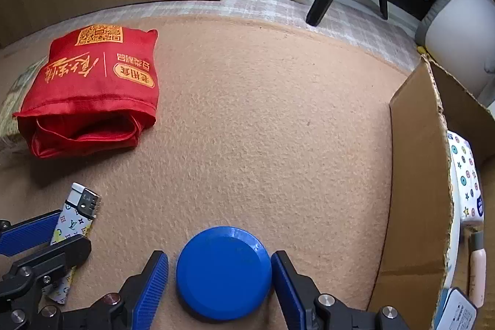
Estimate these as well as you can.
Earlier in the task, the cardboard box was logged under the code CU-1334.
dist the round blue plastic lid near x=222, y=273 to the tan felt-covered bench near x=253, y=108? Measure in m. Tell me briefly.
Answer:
0.111 m
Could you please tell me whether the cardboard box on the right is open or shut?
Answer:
Open
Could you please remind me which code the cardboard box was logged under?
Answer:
CU-1334
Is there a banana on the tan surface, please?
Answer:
No, there isn't.
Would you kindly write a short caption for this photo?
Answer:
Robot grippers reach over a tan surface holding a round blue object, a red packet and a cardboard box.
